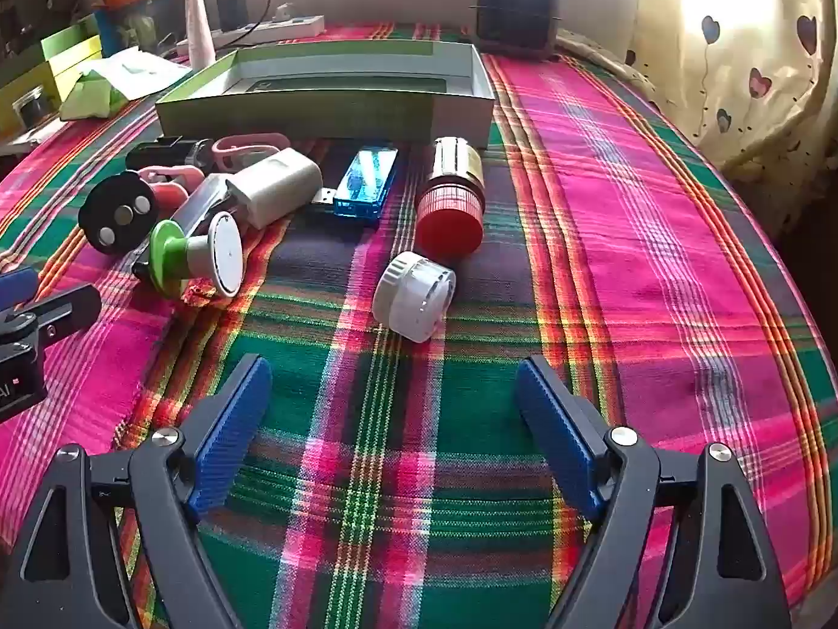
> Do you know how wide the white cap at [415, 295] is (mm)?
That'd be about 24 millimetres.
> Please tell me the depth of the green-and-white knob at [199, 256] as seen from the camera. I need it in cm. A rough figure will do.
About 13 centimetres.
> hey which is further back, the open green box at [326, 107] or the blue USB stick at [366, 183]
The open green box is further away.
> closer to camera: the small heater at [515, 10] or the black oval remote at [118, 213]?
The black oval remote, by the look of it.
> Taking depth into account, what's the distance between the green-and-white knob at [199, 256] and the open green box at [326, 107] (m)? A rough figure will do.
That's roughly 0.14 metres.
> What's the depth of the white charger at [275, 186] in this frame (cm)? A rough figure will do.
Around 17 centimetres.
